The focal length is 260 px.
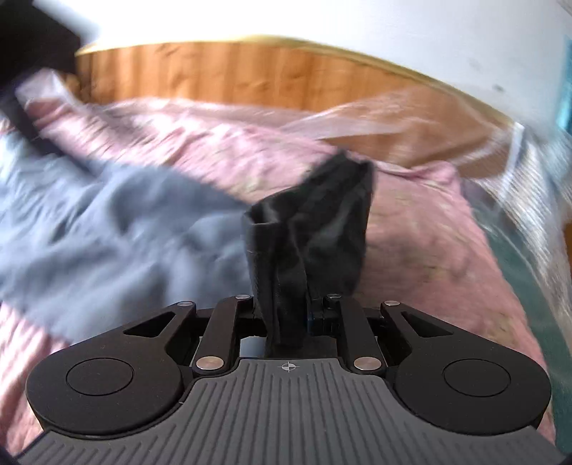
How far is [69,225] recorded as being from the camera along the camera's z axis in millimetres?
217

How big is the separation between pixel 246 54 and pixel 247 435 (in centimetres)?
60.5

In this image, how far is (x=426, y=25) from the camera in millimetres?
389

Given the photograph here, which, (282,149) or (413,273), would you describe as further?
(282,149)

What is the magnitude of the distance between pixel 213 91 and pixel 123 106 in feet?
0.81

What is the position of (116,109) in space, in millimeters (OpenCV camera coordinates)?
(-430, -300, 525)

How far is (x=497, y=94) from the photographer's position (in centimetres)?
43.2

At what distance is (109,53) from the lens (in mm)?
462

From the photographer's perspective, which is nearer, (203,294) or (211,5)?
(203,294)

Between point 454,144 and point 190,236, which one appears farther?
point 454,144

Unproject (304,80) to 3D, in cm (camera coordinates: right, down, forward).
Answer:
(3.6, -31.3, 50.3)

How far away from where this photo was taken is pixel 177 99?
541 millimetres

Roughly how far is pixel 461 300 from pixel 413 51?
505mm

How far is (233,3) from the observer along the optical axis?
407 mm

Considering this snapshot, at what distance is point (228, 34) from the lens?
45.2cm

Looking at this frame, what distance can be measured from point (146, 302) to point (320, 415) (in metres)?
0.18

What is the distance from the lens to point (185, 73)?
1.663 ft
